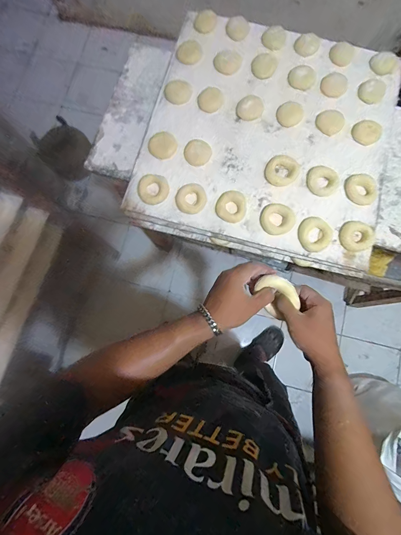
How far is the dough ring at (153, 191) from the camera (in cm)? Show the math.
Edges: (137, 189), (169, 189)
Actual size ≈ 7.4 cm
Apparent size = 169 - 137 = 32 px
Focal length ≈ 280 px
Depth = focal length × actual size / apparent size = 280 × 7.4 / 32 = 64.8 cm
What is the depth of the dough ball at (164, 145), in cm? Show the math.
Edges: (148, 145), (177, 145)
Actual size ≈ 7.0 cm
Apparent size = 177 - 148 = 29 px
Depth = focal length × actual size / apparent size = 280 × 7.0 / 29 = 67.6 cm
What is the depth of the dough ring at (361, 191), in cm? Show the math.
Edges: (344, 189), (377, 189)
Actual size ≈ 7.6 cm
Apparent size = 377 - 344 = 33 px
Depth = focal length × actual size / apparent size = 280 × 7.6 / 33 = 64.5 cm
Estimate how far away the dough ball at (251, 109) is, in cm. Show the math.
Edges: (236, 108), (263, 108)
Actual size ≈ 6.7 cm
Apparent size = 263 - 236 = 27 px
Depth = focal length × actual size / apparent size = 280 × 6.7 / 27 = 69.5 cm
